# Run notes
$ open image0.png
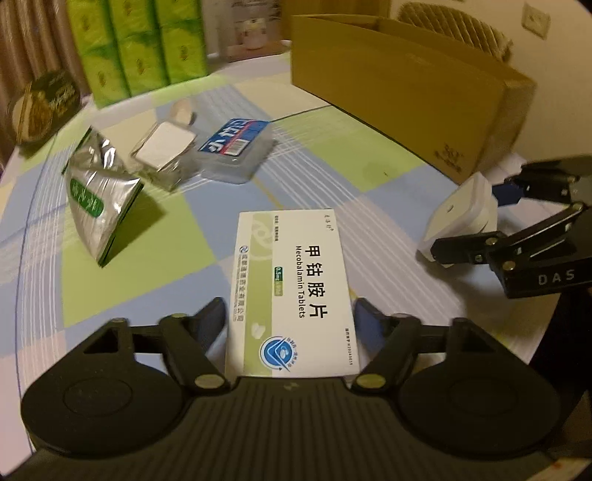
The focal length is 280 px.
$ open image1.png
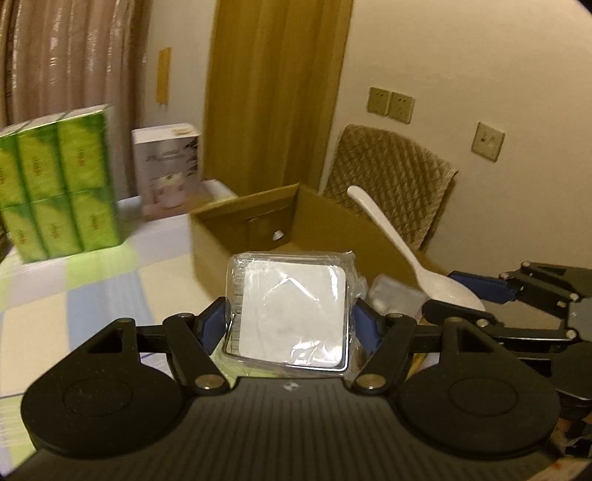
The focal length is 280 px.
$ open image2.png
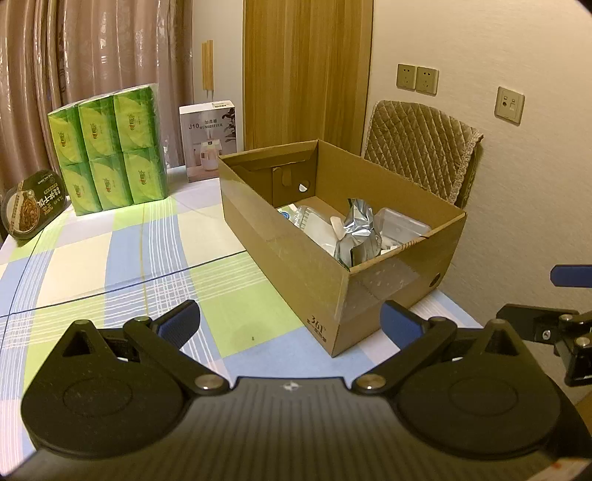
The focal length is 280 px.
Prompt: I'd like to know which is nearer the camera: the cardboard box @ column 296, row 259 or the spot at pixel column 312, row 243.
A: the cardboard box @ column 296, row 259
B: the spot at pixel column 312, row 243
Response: B: the spot at pixel column 312, row 243

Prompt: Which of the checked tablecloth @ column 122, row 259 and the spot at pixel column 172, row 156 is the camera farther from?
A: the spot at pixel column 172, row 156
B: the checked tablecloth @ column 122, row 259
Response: A: the spot at pixel column 172, row 156

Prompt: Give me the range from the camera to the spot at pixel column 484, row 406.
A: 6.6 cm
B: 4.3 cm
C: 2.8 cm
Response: B: 4.3 cm

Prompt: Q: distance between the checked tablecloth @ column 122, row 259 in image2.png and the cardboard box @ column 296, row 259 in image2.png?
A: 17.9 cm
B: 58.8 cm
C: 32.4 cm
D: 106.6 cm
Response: C: 32.4 cm

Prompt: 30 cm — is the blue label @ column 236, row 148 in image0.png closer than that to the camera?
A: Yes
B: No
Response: A: Yes

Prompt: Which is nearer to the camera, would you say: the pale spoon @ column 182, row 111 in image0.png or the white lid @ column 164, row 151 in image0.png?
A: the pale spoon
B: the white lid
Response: B: the white lid

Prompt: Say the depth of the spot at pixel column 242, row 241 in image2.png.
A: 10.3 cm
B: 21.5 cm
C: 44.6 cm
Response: C: 44.6 cm

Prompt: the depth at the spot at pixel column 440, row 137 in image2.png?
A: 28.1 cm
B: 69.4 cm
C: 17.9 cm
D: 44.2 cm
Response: B: 69.4 cm

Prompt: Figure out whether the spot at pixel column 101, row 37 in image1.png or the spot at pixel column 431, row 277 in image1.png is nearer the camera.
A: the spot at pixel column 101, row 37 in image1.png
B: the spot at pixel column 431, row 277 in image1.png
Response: B: the spot at pixel column 431, row 277 in image1.png

